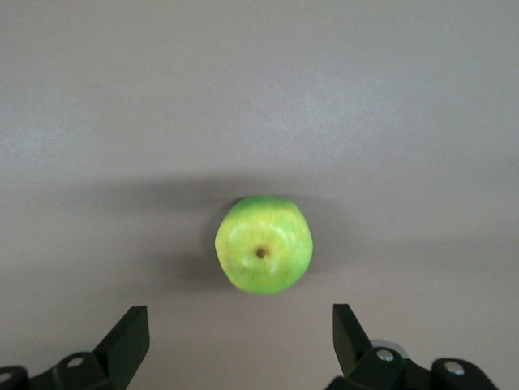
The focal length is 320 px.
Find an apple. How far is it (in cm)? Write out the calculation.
Position in the image: (263, 244)
Opposite edges: (215, 244), (312, 244)
Apparent size = 312 - 215 = 97 px
True size: about 7.5 cm
Distance = focal length * true size / apparent size = 320 * 7.5 / 97 = 24.7 cm
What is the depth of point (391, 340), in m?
0.31
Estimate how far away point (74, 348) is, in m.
0.32
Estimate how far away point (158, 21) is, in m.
0.27
